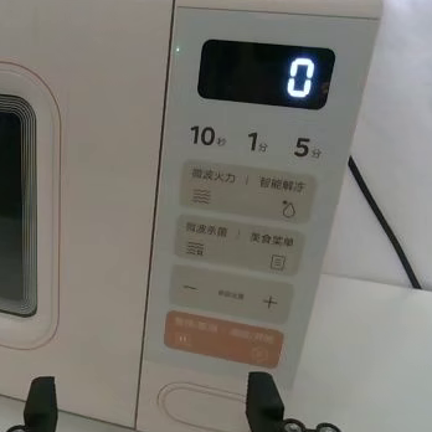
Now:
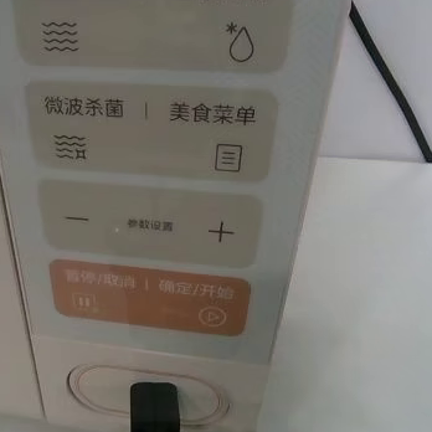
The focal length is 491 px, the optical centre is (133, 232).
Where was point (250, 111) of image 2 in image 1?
[290, 240]
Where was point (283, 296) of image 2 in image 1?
[302, 343]
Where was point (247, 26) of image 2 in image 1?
[292, 202]
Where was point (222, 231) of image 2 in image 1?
[270, 301]
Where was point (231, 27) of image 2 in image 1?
[285, 202]
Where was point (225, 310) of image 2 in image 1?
[267, 350]
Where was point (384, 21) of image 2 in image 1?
[378, 180]
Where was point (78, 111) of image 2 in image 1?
[203, 231]
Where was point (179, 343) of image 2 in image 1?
[237, 371]
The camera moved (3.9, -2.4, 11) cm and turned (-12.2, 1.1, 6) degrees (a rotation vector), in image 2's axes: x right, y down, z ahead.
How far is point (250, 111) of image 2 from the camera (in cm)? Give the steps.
Match in image 1: (290, 240)
Lens distortion: small
Without the rotation = (290, 240) rotated by (12.2, -1.1, -6) degrees = (278, 118)
Disparity in x = 278 - 250 = 28 px
Pixels from centre = 278 - 133 = 145 px
Depth = (focal length × move right - pixels from centre × move ahead) / disparity = (491 × 3.9 - 145 × 11) / 28 = (1914.9 - 1595) / 28 = 319.9 / 28 = 11.4 cm
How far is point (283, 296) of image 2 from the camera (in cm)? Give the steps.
Match in image 1: (302, 343)
Lens distortion: small
Without the rotation = (302, 343) rotated by (12.2, -1.1, -6) degrees = (293, 219)
Disparity in y = 219 - 296 = -77 px
Pixels from centre = 219 - 232 = -13 px
Depth = (focal length × move down - pixels from centre × move ahead) / disparity = (491 × (-2.4) - (-13) × 11) / (-77) = (-1178.4 - (-143)) / (-77) = -1035.4 / (-77) = 13.4 cm
